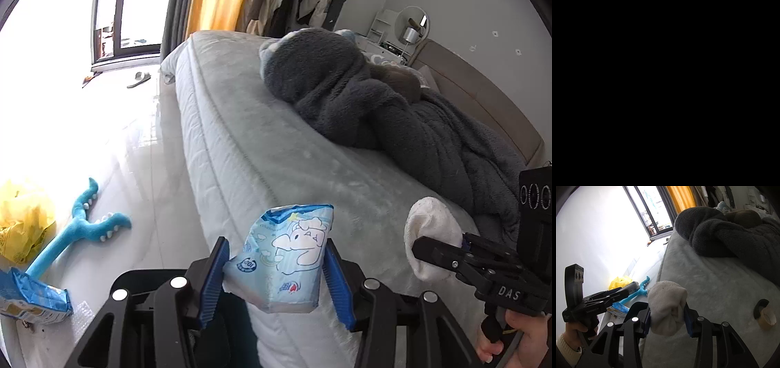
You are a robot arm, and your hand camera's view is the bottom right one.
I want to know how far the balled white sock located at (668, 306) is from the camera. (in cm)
It's 8.6 cm away.
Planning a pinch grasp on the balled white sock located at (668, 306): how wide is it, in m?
Something like 0.040 m.
